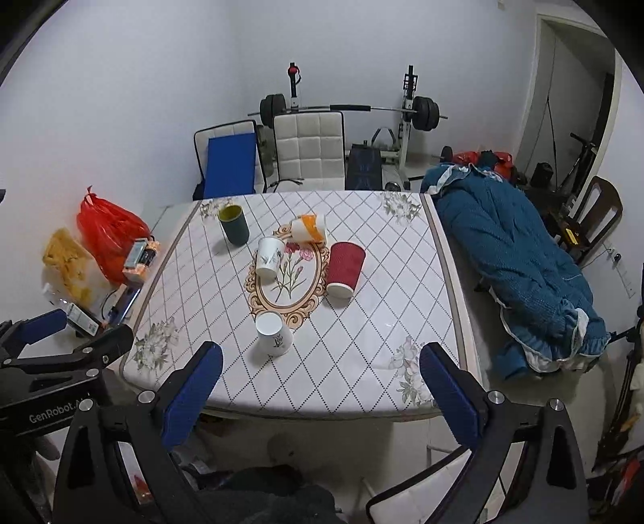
Query: Looking at this photo, would you say the spot at x=145, y=150 is nearer to the camera than the spot at x=462, y=336? (Y/N)
Result: N
Query: Give me the depth of the spot at x=369, y=461. Report lengths in millimeters.
Result: 880
Query: Depth estimate for the spot at x=207, y=328, please. Report lengths in millimeters.
Result: 549
Query: I'm wondering how far the spot at x=333, y=375 is from the spot at x=237, y=104. Report lengths in millimeters.
Result: 2202
Query: Depth estimate for the spot at x=164, y=414, please. Report lengths in millimeters.
Result: 68
Query: what depth is the spot at x=333, y=375 at
Report lengths in millimeters.
Result: 472
Query: Is the spot at x=237, y=104 out past 4200 mm from the camera? (Y/N)
Result: N
